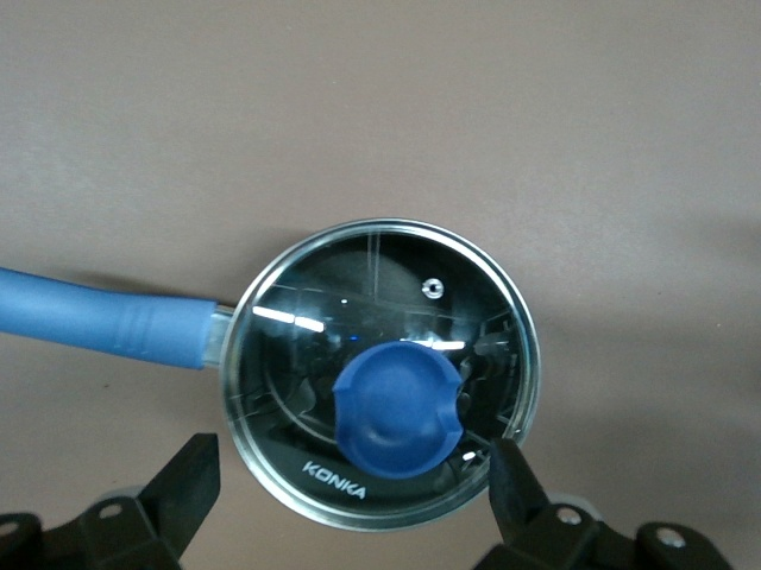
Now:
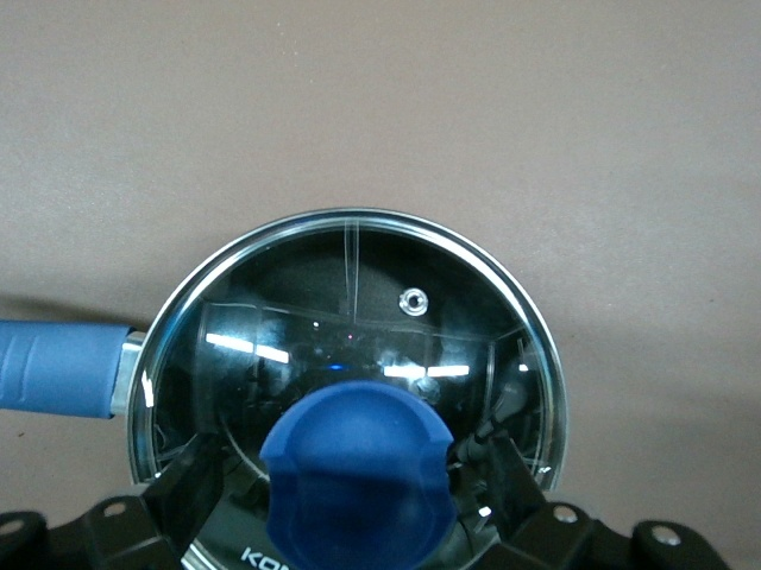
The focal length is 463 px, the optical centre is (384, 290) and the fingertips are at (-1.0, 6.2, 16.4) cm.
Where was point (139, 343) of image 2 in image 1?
[226, 314]
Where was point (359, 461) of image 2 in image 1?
[397, 394]
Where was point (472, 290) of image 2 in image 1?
[473, 281]
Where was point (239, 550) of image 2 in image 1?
[298, 464]
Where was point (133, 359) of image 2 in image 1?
[223, 325]
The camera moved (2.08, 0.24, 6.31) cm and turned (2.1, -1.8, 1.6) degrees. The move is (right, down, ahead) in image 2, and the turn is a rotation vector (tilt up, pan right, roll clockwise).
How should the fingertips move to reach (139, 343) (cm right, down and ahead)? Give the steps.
Match in image 1: (226, 314)
Lens distortion: small
Without the rotation = (226, 314) rotated by (-2.1, 1.8, -1.6) degrees = (243, 335)
Shift in x = 243 - 139 = 104 px
Pixels from centre = 243 - 384 = -141 px
Depth = (focal length * move right - pixels from centre * move ahead) / shift = (463 * 2.08 - (-141) * 6.31) / 104 = (963.04 - (-889.71)) / 104 = 1852.75 / 104 = 17.8 cm
Right of the camera = (x - centre x) * depth / focal length = (139 - 384) * 17.8 / 463 = -9.4 cm
Down from the camera = (y - centre y) * depth / focal length = (343 - 290) * 17.8 / 463 = 2.0 cm
Offset = (right, down, depth) - fingertips = (-9.4, 2.0, 17.8) - (-1.0, 6.2, 16.4) = (-8.4, -4.2, 1.4) cm
Is that point where the fingertips would close? no
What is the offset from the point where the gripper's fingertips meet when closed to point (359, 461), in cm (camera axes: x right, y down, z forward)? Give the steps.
Match in image 1: (397, 394)
Lens distortion: small
Without the rotation = (397, 394) rotated by (-2.1, 1.8, -1.6) degrees = (415, 412)
Shift in x = 415 - 359 = 56 px
Pixels from centre = 415 - 384 = 31 px
Depth = (focal length * move right - pixels from centre * move ahead) / shift = (463 * 2.08 - 31 * 6.31) / 56 = (963.04 - 195.61) / 56 = 767.43 / 56 = 13.7 cm
Right of the camera = (x - centre x) * depth / focal length = (359 - 384) * 13.7 / 463 = -0.7 cm
Down from the camera = (y - centre y) * depth / focal length = (461 - 290) * 13.7 / 463 = 5.1 cm
Offset = (right, down, depth) - fingertips = (-0.7, 5.1, 13.7) - (-1.0, 6.2, 16.4) = (0.3, -1.1, -2.7) cm
Is that point where the fingertips would close? maybe
